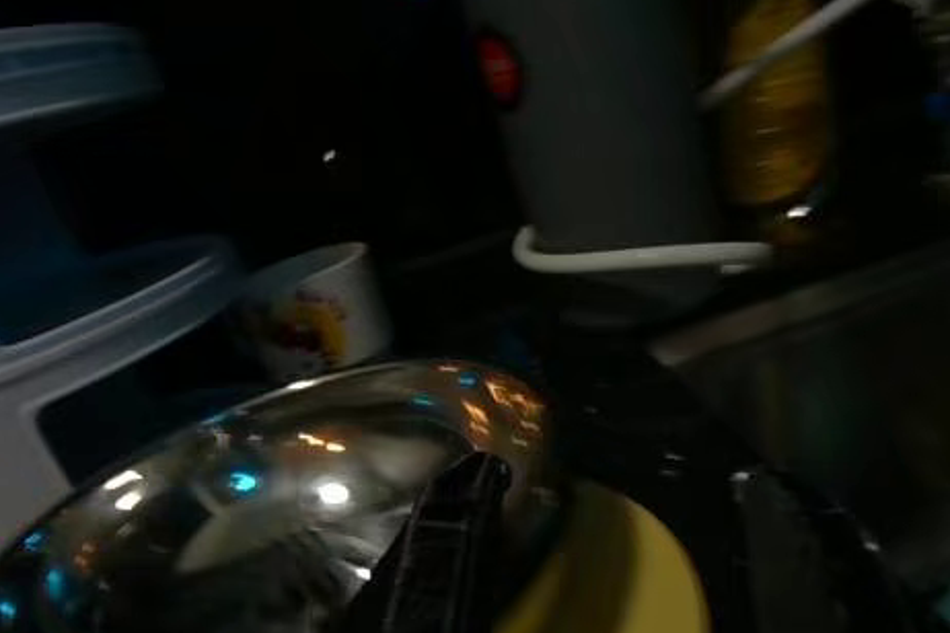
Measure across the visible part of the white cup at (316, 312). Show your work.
True size ≈ 8.1 cm
Endpoints: (245, 334), (376, 294)
Size in pixels = sqrt((376 - 245)^2 + (334 - 294)^2) = 137 px
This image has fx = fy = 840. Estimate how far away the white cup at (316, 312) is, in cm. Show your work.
Depth = focal length * true size / size in pixels = 840 * 8.1 / 137 = 49.7 cm
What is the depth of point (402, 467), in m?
0.28
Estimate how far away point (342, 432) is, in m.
0.29
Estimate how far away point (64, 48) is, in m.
0.34
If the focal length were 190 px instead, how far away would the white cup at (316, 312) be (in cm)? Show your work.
Depth = focal length * true size / size in pixels = 190 * 8.1 / 137 = 11.2 cm
